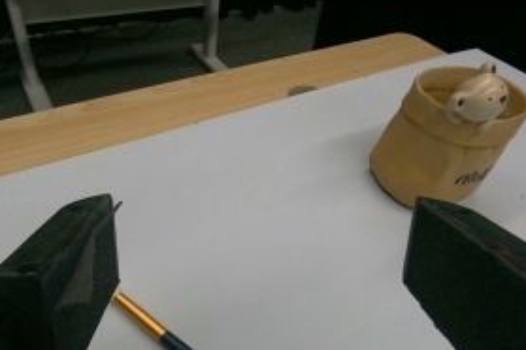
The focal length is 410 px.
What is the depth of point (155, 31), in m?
2.046
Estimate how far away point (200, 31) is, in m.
2.084
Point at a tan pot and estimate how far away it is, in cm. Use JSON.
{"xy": [436, 155], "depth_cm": 26.5}
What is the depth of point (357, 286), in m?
0.249
